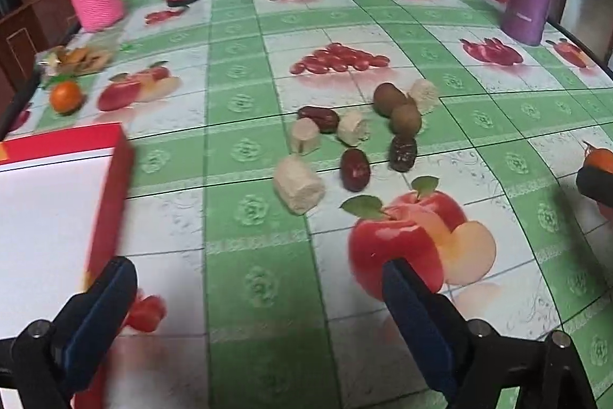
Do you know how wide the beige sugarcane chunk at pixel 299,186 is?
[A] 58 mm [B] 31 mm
[B]
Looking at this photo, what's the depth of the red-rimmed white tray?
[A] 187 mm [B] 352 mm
[A]
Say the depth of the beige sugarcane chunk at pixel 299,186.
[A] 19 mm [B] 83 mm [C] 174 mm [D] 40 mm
[C]
